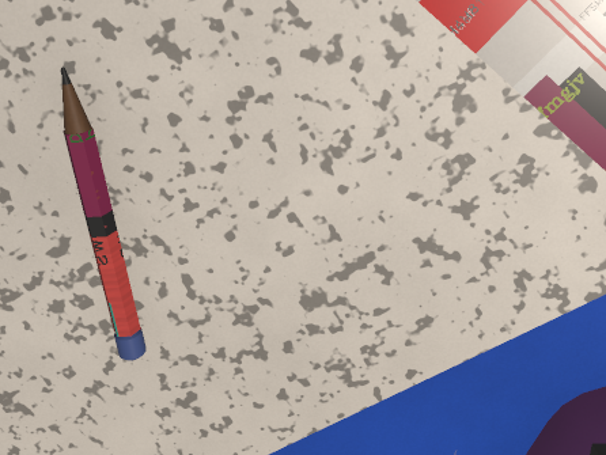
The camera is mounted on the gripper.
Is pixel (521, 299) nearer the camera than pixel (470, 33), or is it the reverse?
pixel (470, 33)
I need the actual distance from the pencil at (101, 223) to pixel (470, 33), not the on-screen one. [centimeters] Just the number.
11.4
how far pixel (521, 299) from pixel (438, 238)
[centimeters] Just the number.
3.3
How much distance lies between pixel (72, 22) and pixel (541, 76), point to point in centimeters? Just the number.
12.4
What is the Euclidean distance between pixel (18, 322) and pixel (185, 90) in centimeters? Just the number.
9.8
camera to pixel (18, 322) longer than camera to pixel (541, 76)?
Yep.
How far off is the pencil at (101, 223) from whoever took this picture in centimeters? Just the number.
23.4
